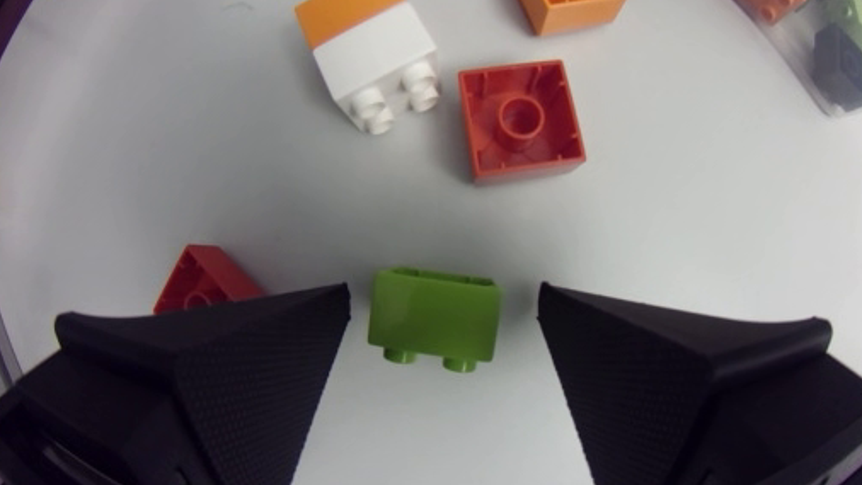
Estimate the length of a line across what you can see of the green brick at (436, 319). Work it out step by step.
Actual span: about 3.1 cm
Edges: (370, 311), (496, 328)
Span in pixels = sqrt((496 - 370)^2 + (328 - 311)^2) = 127 px
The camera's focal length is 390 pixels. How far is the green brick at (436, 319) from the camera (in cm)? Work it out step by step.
Distance from the camera = focal length * actual span / span in pixels = 390 * 3.1 / 127 = 9.5 cm
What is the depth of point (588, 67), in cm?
13.0
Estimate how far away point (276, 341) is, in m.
0.068
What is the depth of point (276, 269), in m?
0.124
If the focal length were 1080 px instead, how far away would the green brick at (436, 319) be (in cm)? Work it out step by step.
Distance from the camera = focal length * actual span / span in pixels = 1080 * 3.1 / 127 = 26.4 cm
